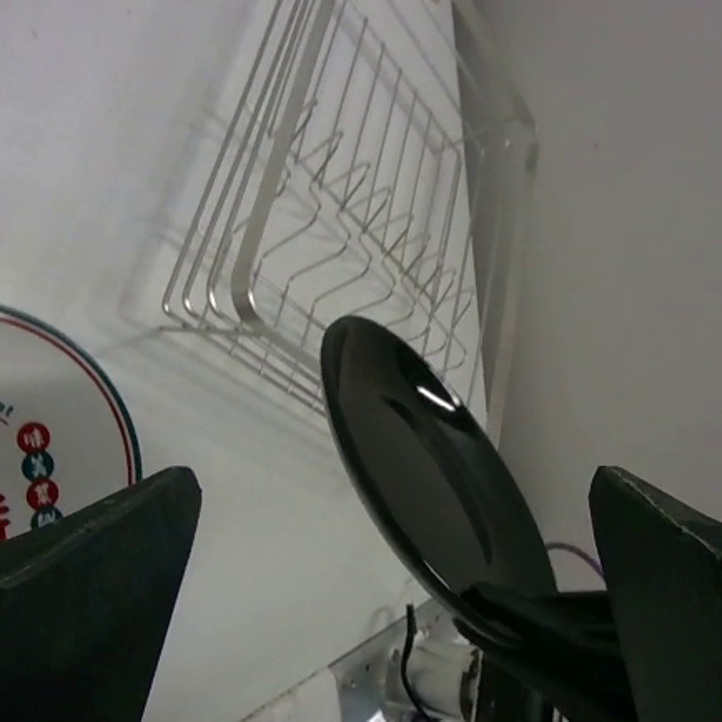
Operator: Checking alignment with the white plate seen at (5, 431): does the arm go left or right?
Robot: Should be left.
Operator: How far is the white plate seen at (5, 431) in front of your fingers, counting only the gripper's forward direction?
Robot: Roughly 107 millimeters.
